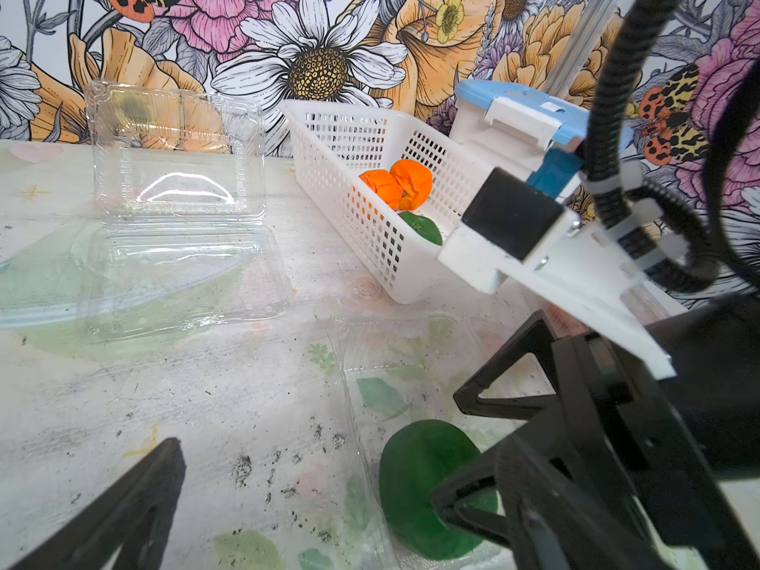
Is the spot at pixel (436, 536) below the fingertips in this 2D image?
Yes
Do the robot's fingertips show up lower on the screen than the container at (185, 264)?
Yes
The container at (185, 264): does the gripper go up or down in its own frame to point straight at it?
Down
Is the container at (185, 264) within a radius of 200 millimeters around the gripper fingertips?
No
